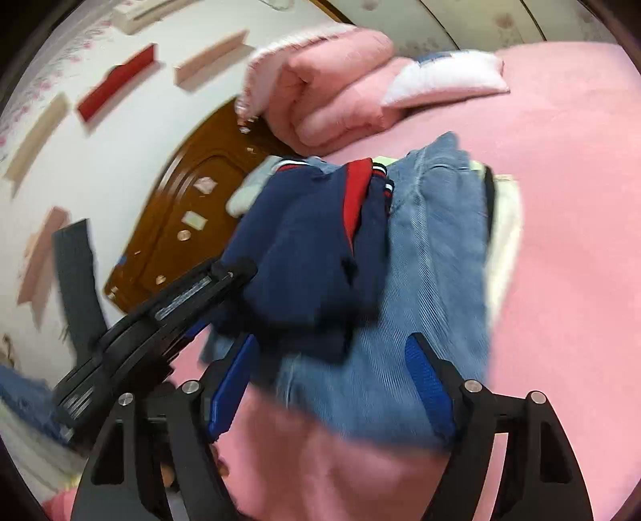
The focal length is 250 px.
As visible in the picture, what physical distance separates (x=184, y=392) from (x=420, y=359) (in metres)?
0.09

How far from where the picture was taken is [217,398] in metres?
0.07

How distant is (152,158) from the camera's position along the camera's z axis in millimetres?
1050

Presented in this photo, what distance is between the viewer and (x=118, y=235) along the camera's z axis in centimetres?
102.6

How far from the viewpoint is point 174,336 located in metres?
0.10

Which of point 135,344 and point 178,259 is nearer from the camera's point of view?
point 135,344

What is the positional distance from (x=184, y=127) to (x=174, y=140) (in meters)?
0.10

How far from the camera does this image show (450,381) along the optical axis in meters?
0.07

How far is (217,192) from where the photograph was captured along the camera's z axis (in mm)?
1016

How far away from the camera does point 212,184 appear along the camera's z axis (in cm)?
99.5

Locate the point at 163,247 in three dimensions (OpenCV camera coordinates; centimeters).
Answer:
(-74.4, -10.7, 94.6)

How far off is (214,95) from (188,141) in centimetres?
50.0

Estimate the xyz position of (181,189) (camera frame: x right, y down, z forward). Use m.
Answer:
(-0.655, -0.366, 0.937)

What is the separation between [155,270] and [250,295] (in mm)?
1081

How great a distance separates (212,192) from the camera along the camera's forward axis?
39.56 inches

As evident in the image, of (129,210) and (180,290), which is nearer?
(180,290)

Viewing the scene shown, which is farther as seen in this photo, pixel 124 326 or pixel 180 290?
pixel 180 290
